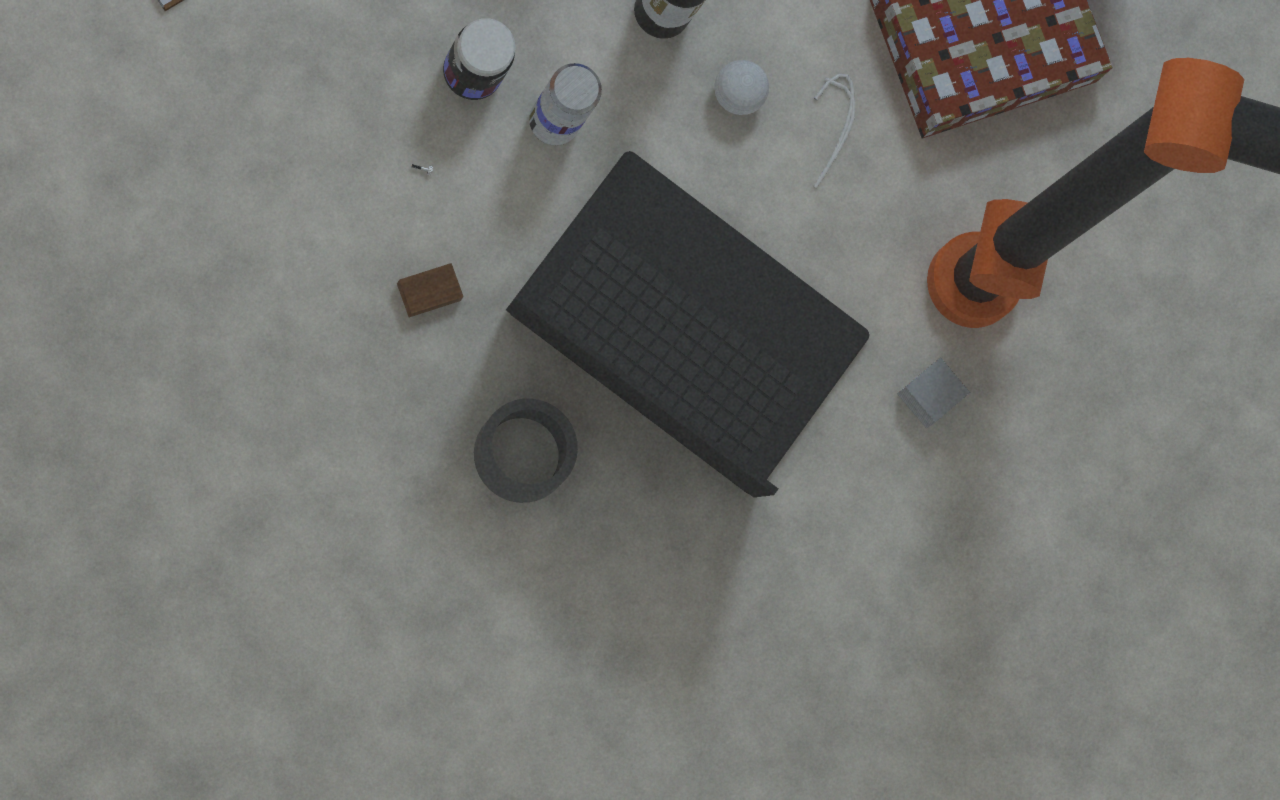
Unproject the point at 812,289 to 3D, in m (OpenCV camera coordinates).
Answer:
(0.178, -0.114, 4.283)

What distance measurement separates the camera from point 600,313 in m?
4.234

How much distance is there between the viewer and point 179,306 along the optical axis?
4166 millimetres

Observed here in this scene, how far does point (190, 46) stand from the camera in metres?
4.219

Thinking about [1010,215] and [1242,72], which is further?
[1242,72]

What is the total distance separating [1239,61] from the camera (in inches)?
174.56

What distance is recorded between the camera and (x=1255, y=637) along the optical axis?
4.316m

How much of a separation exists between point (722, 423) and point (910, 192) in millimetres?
327

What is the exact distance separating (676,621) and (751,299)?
34.3 centimetres

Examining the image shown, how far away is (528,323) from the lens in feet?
13.701

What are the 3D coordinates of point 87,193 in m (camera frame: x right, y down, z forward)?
(-0.556, -0.208, 4.170)

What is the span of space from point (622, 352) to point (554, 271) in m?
0.108

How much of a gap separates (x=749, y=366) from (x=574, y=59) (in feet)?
1.206

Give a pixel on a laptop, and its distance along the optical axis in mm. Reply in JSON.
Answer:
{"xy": [689, 323], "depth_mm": 4251}

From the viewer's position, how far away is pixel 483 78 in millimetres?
4183

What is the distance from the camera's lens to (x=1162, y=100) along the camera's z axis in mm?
3636
